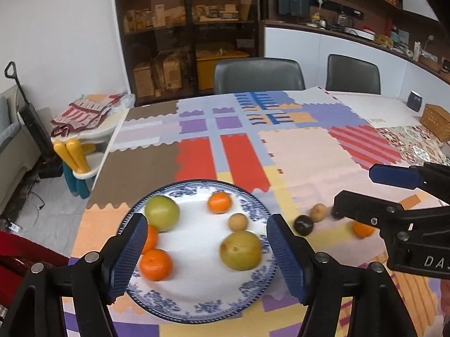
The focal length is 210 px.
If the robot picked up the green apple, which horizontal direction would it need to carry it to reach the small tan fruit @ (238,222)? Right.
With the small brown fruit @ (318,212) as the goal, is the required motion of the green apple to the left or to the right in the image? Right.
To get to the blue-rimmed plate @ (245,299), does the green apple need to travel up or down in the frame? Down.
Can you tell me if the lone mandarin is too wide for a gripper that opens to 1.4 cm? (Y/N) Y.
Which direction, right or left, would a robot push the small brown fruit @ (318,212) to get it to the blue-rimmed plate @ (245,299)? Left.
To reach the small brown fruit @ (318,212), does the yellow-green fruit @ (240,251) need to go left or right, judging by the image? Right.
To reach where the lone mandarin sits, must the blue-rimmed plate @ (245,299) move closer to the camera or farther from the camera? Farther.
Measured from the blue-rimmed plate @ (245,299), is the small brown fruit @ (318,212) up or down in the camera frame? Up.
